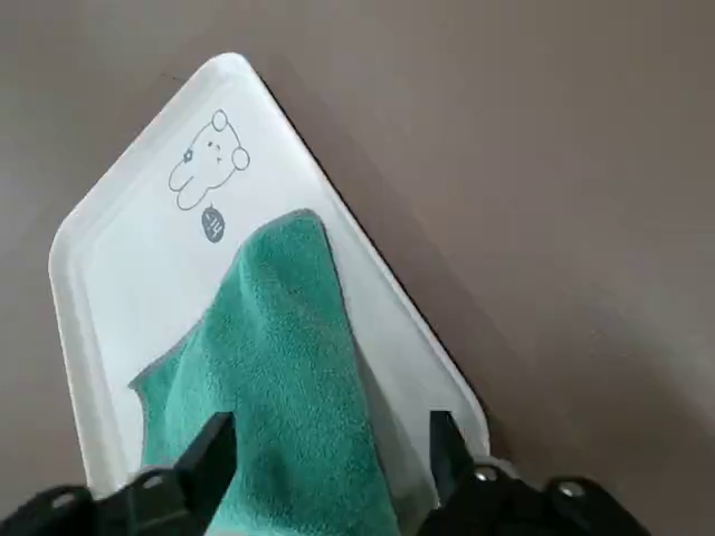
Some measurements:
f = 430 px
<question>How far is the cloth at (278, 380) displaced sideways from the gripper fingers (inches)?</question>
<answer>0.9 left</answer>
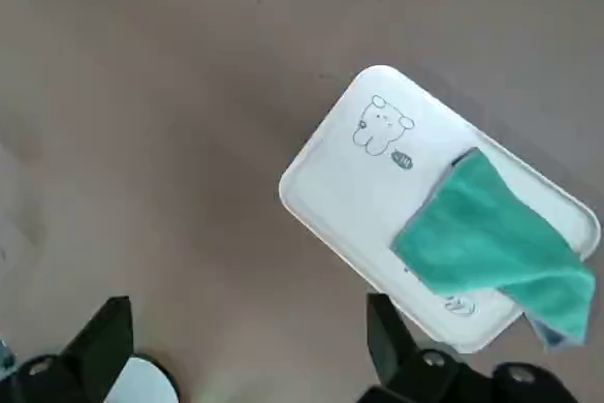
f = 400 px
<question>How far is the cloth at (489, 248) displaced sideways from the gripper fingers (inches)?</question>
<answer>9.1 right</answer>
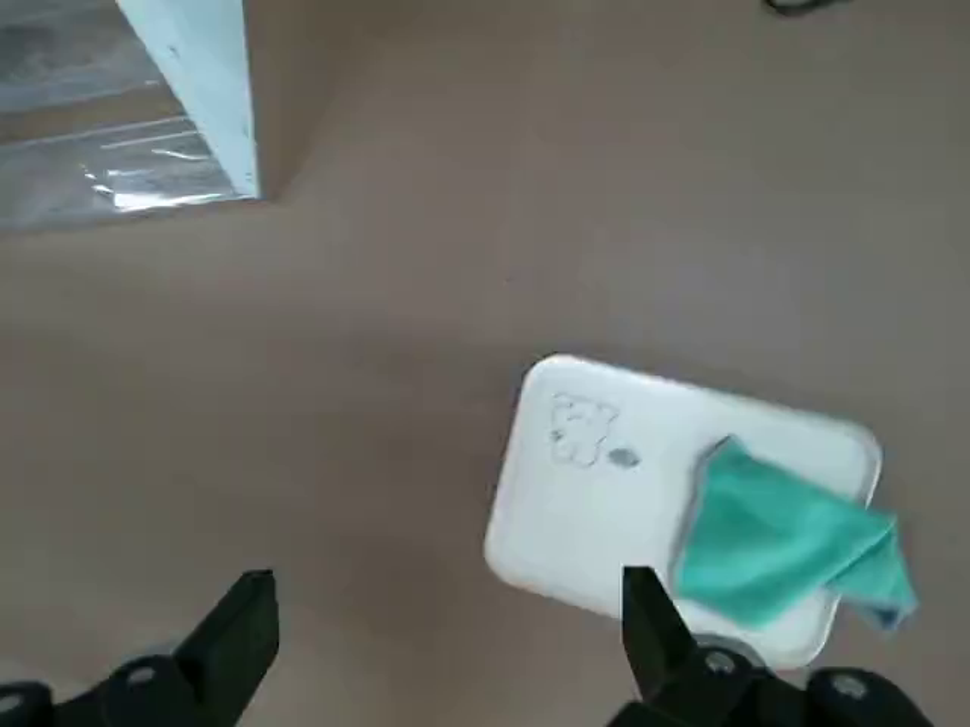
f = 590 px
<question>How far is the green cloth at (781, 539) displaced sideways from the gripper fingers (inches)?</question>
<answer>9.7 right</answer>
